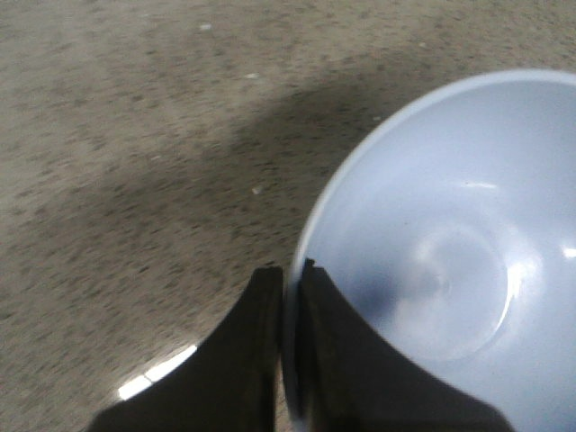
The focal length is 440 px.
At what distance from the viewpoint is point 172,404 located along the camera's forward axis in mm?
61

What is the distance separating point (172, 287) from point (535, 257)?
164 millimetres

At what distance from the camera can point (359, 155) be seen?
0.12m

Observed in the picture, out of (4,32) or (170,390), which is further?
(4,32)

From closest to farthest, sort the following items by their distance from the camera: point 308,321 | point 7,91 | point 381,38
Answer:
point 308,321 < point 7,91 < point 381,38

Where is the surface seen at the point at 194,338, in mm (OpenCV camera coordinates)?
(-48, 73, 226)

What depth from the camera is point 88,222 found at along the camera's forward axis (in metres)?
0.22

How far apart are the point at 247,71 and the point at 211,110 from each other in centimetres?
2.9

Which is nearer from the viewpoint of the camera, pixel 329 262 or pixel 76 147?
pixel 329 262

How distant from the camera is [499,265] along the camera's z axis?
168 mm

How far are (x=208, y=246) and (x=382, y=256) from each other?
10.3 centimetres

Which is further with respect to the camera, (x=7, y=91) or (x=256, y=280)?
(x=7, y=91)

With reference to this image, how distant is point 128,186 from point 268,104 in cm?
8.5

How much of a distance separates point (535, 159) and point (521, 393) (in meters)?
0.08

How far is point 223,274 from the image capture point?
0.23 m

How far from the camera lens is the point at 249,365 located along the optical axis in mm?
73

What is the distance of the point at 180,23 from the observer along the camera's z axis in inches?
9.25

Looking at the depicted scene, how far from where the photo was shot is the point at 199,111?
0.766 ft

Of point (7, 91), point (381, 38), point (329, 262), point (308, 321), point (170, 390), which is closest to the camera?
point (170, 390)

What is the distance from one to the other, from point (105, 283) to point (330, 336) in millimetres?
171

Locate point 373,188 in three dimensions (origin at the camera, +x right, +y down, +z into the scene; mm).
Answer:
(28, -2, 148)

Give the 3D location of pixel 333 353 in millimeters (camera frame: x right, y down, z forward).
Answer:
(8, 27, 77)

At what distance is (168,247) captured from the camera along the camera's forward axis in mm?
227
